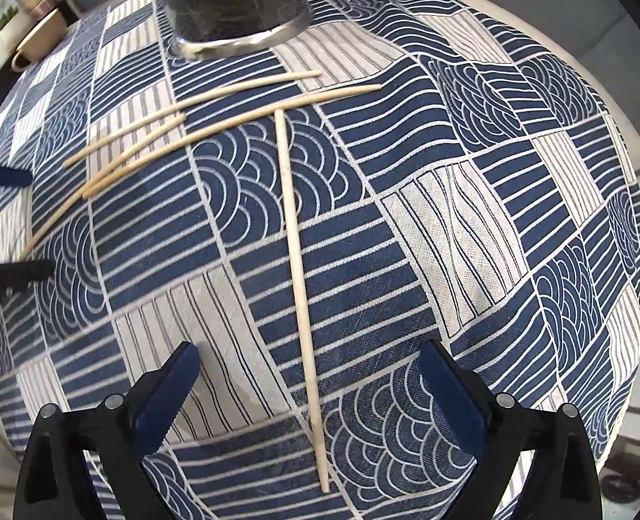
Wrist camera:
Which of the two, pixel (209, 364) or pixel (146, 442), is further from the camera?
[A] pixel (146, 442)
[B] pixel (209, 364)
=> B
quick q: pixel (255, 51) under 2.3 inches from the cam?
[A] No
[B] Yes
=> A
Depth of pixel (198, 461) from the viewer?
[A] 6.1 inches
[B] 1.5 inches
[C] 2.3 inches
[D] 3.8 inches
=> D
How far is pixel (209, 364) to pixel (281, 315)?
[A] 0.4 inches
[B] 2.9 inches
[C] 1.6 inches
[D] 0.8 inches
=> C
